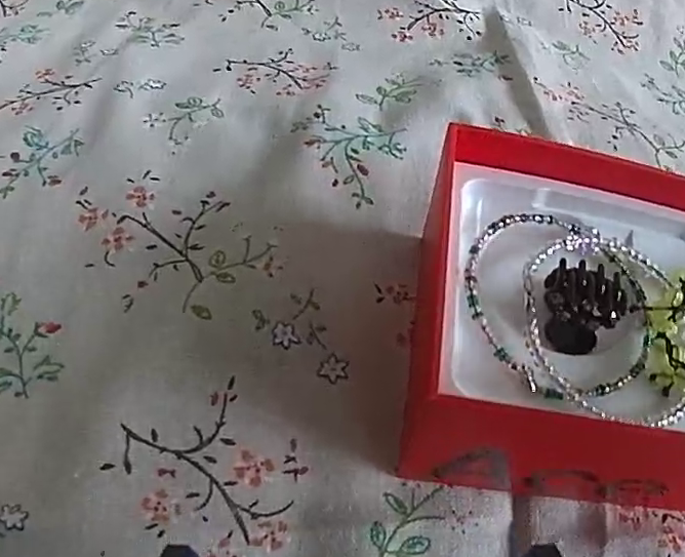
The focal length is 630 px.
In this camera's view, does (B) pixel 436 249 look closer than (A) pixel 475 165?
Yes

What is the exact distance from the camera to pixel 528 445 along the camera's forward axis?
14.5 centimetres

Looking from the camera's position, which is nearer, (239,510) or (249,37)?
(239,510)

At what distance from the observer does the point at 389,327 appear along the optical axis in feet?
0.677

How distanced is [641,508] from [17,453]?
19.5cm

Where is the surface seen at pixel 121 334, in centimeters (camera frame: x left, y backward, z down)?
(7.0, -19.2, 1.6)

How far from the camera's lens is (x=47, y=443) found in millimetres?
167

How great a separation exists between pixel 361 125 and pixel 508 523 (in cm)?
16.4

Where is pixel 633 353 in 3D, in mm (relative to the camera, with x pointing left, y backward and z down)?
(-84, -167, 19)

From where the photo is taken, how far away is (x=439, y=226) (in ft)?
0.572

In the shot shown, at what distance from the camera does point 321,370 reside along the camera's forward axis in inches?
7.62

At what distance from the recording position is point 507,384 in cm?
15.8

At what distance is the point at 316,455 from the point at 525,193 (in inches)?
4.07

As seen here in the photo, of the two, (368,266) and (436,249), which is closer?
(436,249)

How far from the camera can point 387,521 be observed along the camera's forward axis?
0.168 metres

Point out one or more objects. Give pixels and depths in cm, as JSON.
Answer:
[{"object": "floral bedspread", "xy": [55, 187], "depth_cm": 22.8}, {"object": "red box", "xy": [641, 473], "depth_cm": 15.2}, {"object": "black hair clip", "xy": [577, 303], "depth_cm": 16.1}]

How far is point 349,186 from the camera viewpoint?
0.235 m

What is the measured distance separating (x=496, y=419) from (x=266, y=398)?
0.249ft
